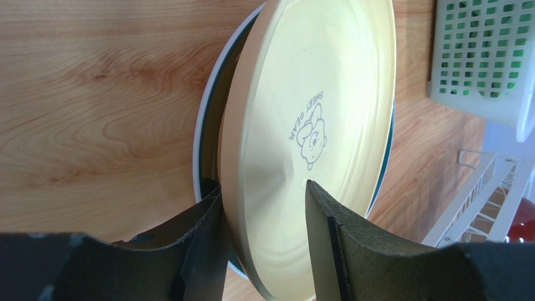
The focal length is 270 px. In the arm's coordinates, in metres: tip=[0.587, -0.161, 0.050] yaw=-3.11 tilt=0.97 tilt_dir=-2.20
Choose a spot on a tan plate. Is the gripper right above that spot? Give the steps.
Tan plate: pixel (309, 108)
Going straight down, the gripper lands at: (269, 187)
Offset right in the image ~ 0.032 m
Offset up in the image ~ 0.043 m
Image right, in the arm's axes = (cos(yaw), sin(yaw)) = (cos(-3.11), sin(-3.11)) = (-1.000, -0.032)
Image up, in the arm's axes = (-sin(yaw), cos(yaw)) = (0.032, -1.000)
Move = offset right * image right + offset up * image up = 0.032 * (-1.000, -0.032) + 0.043 * (0.032, -1.000) = (-0.031, -0.044) m
New position = tip + move = (0.587, -0.161) + (-0.031, -0.044) = (0.556, -0.205) m
Length of the move = sqrt((-0.031)**2 + (-0.044)**2) = 0.054 m
Lined up (within 0.02 m)? 0.054 >= 0.02, so no
